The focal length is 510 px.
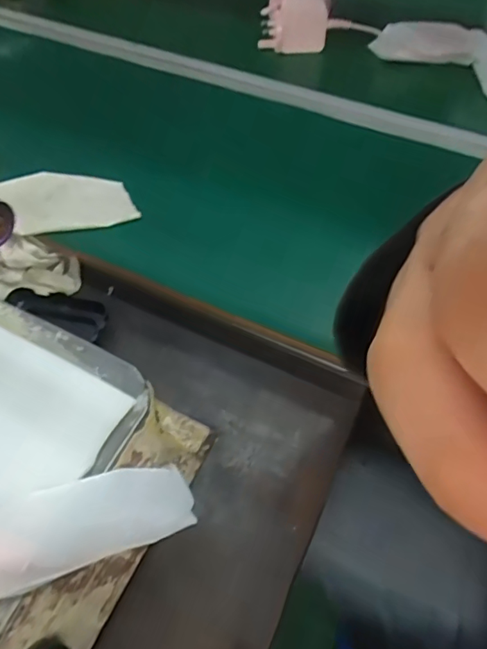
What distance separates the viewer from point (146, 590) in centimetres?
39.5

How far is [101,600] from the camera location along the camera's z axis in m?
0.378

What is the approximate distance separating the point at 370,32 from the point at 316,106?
15.6cm

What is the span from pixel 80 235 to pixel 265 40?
1.263 ft

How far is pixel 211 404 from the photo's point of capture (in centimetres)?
48.3

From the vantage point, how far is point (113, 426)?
1.247ft

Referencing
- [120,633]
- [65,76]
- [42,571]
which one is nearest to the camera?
[42,571]

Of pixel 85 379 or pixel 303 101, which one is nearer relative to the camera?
pixel 85 379

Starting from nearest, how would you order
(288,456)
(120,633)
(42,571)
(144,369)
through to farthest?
(42,571), (120,633), (288,456), (144,369)

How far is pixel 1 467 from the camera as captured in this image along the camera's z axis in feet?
1.182

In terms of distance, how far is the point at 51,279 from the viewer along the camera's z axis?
547mm

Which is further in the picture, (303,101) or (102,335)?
(303,101)

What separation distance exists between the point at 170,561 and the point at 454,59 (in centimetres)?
66.6

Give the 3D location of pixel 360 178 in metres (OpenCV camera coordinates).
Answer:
(0.127, -0.158, 0.539)

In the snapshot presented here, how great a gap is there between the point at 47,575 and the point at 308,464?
219 mm

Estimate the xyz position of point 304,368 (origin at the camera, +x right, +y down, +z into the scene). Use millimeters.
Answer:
(60, 43, 495)

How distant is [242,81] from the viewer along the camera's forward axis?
0.633 meters

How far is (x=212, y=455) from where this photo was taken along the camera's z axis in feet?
1.486

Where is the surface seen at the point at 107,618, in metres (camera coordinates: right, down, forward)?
(-0.100, 0.216, 0.383)

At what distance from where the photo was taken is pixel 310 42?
681 millimetres

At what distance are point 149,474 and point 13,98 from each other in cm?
56.7

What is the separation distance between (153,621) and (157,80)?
23.50 inches

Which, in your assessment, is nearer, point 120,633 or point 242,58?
point 120,633
